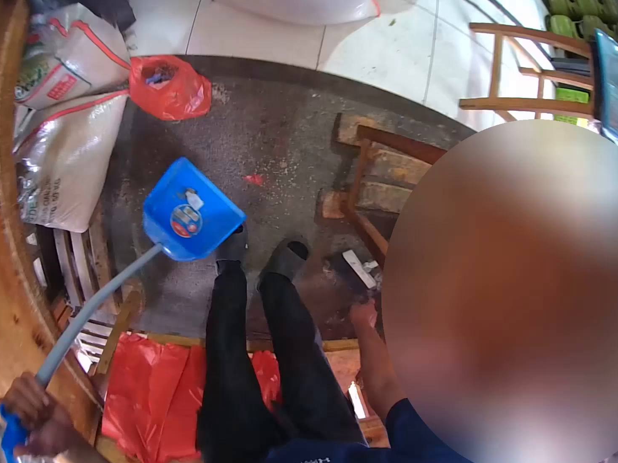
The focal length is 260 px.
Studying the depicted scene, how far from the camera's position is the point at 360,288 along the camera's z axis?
1.11 m

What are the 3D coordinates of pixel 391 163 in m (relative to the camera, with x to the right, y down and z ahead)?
(0.244, -0.203, 0.726)

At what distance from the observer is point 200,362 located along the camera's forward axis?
62.7 centimetres

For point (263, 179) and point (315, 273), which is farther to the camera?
point (315, 273)

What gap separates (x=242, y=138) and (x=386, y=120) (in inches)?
19.57

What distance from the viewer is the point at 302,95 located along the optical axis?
739mm

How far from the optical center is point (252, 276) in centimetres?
100.2

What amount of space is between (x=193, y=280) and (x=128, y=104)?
2.390 feet

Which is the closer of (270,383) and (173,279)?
(270,383)

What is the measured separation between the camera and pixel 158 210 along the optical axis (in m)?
0.63

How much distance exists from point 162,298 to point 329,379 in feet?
2.71

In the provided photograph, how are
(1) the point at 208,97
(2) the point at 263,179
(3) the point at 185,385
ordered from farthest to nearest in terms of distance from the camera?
(2) the point at 263,179 → (1) the point at 208,97 → (3) the point at 185,385

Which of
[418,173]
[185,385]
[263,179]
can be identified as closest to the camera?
[185,385]

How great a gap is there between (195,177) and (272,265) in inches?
18.13

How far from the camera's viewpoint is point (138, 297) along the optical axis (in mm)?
871

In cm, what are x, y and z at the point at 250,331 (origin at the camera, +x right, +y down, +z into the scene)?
(-26.9, 46.8, 112.6)

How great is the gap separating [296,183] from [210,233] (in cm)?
34.3

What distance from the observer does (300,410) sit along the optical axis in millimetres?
461

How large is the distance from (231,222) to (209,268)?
0.36 metres

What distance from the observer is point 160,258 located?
90.0cm

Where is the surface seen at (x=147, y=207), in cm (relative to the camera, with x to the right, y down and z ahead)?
(-43.6, -6.7, 60.5)

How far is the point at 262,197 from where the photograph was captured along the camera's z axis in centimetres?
87.7

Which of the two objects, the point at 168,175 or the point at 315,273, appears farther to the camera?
the point at 315,273
